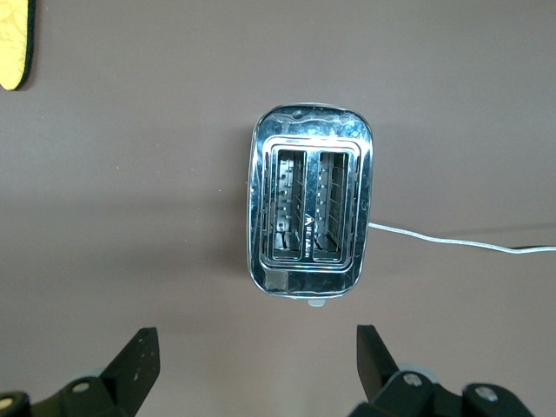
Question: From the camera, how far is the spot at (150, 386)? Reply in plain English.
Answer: The spot at (150, 386) sits 14.4 cm from the camera.

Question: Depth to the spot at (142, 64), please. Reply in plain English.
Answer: From the viewpoint of this photo, the spot at (142, 64) is 56.1 cm away.

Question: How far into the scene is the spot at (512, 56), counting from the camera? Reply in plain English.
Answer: The spot at (512, 56) sits 57.1 cm from the camera.

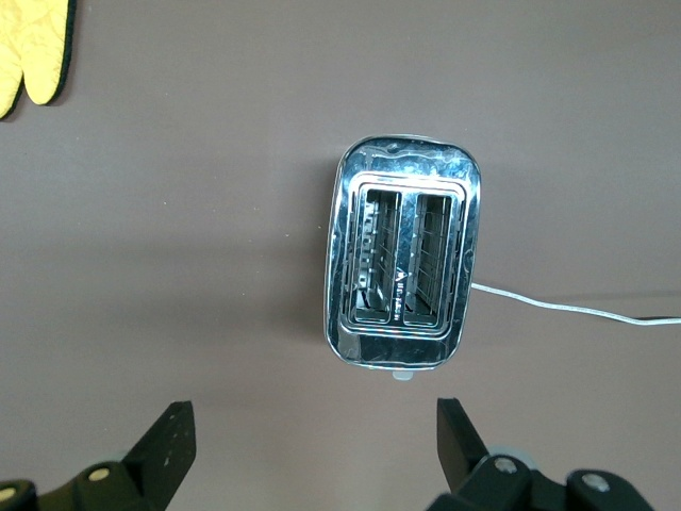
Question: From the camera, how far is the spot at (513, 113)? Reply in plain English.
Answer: The spot at (513, 113) sits 58.4 cm from the camera.

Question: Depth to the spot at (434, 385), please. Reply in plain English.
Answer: From the viewpoint of this photo, the spot at (434, 385) is 63.8 cm away.

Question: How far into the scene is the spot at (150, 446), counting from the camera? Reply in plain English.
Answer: The spot at (150, 446) sits 11.8 cm from the camera.

